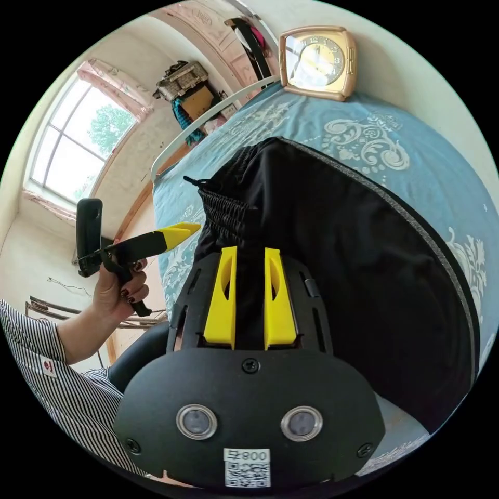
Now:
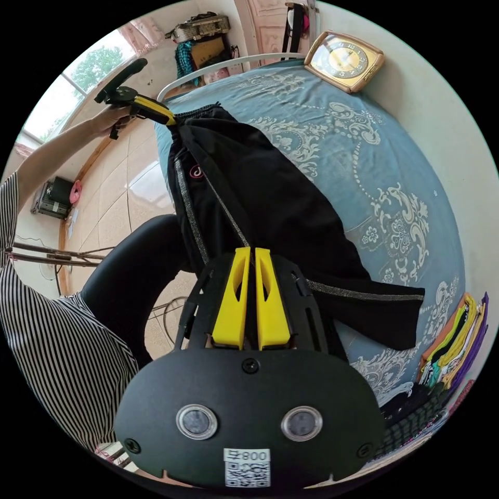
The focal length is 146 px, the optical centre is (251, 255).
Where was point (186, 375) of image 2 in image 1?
on the gripper
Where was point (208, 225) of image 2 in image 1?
hidden
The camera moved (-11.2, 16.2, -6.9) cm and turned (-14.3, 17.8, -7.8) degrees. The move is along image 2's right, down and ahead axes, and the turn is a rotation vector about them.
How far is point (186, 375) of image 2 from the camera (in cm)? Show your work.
In image 1: it moves with the camera, so can't triangulate
Depth by eye ≈ 4.0 cm
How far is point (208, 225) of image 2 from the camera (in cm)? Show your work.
In image 1: hidden, so can't triangulate
Depth by eye ≈ 28.3 cm
